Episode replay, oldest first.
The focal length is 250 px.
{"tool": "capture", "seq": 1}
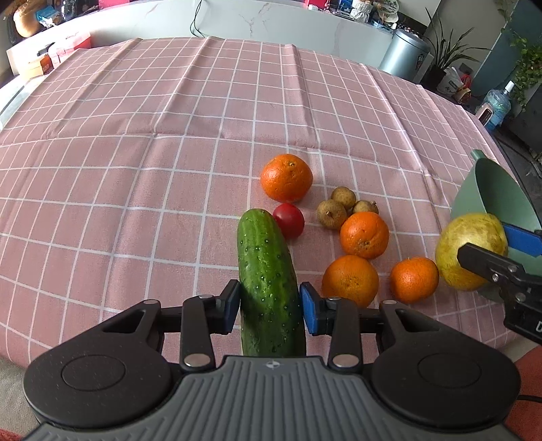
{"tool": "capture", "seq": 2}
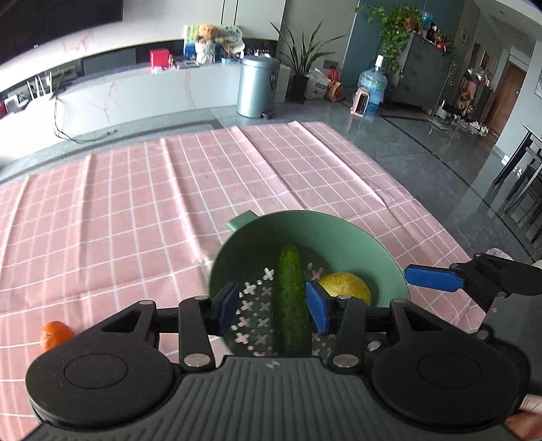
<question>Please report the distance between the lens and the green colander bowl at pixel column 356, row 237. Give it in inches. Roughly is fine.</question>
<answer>11</answer>
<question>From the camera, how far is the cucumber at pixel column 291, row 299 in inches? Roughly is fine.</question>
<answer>10</answer>
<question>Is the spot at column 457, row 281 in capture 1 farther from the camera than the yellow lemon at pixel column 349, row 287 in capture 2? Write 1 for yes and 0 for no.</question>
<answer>0</answer>
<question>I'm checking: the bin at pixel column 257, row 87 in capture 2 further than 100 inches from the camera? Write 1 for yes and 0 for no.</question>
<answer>0</answer>
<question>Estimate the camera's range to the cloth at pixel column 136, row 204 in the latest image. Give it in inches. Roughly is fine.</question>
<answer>14</answer>
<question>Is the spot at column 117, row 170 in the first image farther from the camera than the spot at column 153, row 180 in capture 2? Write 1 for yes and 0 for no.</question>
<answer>0</answer>
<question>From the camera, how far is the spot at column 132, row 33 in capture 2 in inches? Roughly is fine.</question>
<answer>44</answer>
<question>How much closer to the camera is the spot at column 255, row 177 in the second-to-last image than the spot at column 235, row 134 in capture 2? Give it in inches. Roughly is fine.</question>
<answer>12</answer>
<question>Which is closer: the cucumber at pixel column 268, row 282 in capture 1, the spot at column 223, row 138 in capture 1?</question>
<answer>cucumber at pixel column 268, row 282 in capture 1</answer>
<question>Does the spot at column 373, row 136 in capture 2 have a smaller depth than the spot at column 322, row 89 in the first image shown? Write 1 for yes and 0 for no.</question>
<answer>0</answer>
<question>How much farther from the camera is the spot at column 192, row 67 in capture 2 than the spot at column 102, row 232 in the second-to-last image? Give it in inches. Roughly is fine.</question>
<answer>46</answer>
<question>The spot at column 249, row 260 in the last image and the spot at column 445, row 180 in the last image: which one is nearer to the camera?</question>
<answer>spot at column 249, row 260 in the last image</answer>
